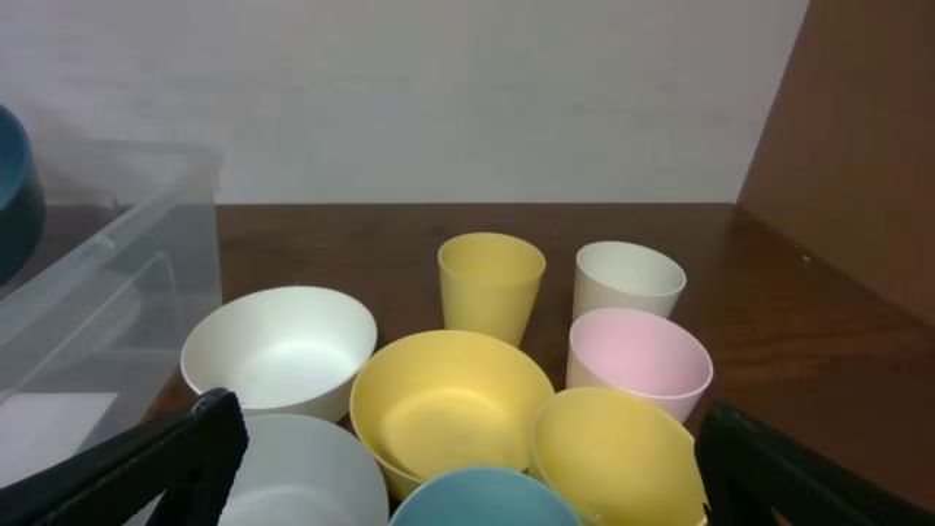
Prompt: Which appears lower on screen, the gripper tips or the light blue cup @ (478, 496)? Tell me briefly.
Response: In the photo, the light blue cup @ (478, 496) appears lower than the gripper tips.

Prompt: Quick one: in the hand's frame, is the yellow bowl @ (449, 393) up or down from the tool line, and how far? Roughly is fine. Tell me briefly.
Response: Move the gripper 6 inches down.

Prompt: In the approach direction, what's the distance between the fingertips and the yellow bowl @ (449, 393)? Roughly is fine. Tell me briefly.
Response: Around 8 inches forward.

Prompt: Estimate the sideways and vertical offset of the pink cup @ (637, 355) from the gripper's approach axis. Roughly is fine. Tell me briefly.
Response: Move 4 inches right and 4 inches down.

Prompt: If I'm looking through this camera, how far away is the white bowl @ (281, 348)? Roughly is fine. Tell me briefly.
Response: Somewhere near 14 inches.

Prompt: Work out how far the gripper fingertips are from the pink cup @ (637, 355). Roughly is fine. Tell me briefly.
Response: About 10 inches straight-line.

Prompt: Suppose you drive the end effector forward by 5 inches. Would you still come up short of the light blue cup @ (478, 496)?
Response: No

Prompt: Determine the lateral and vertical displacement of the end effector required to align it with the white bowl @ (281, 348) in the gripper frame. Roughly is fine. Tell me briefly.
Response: It's 5 inches left and 5 inches down.

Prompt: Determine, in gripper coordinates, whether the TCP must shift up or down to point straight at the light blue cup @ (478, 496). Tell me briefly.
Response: You'd move down.

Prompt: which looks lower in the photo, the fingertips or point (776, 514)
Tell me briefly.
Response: Point (776, 514) is lower in the photo.

